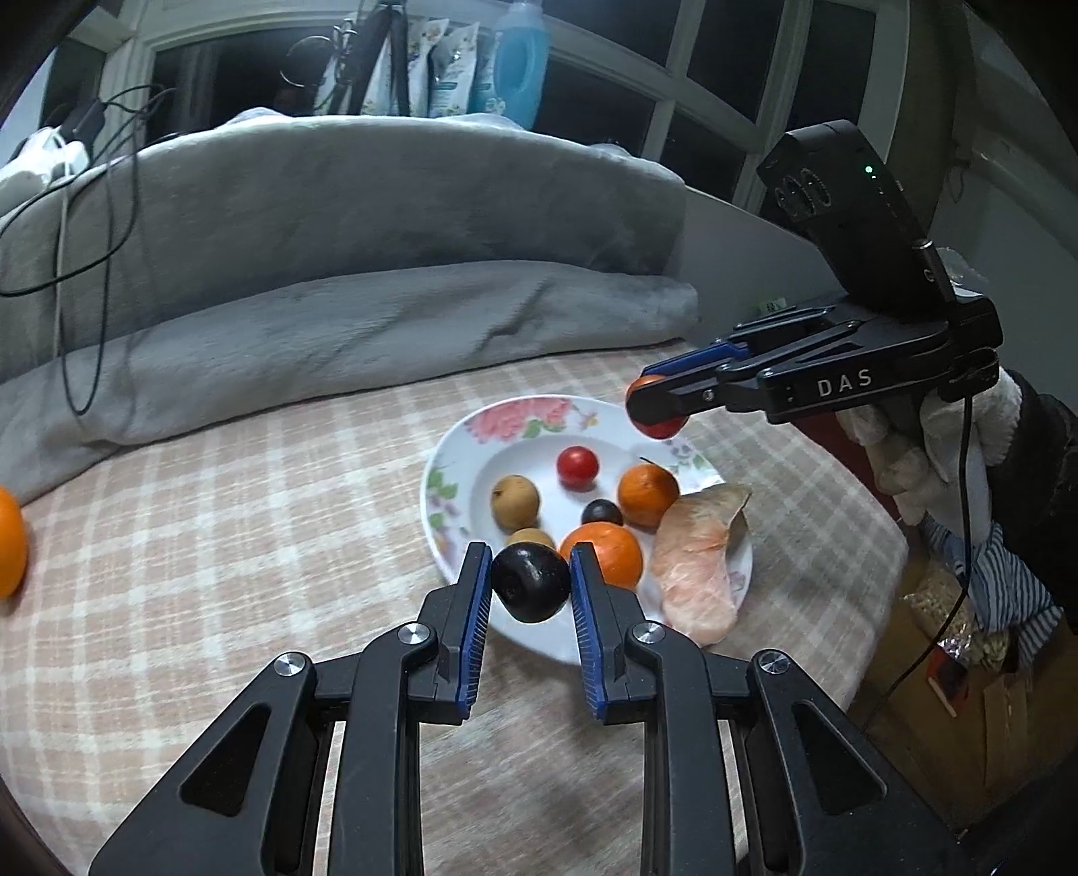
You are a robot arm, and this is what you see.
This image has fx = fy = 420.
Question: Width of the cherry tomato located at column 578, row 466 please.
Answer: 2.4 cm

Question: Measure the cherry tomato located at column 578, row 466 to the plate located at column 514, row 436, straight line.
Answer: 4.3 cm

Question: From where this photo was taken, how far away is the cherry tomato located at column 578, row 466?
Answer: 23.7 cm

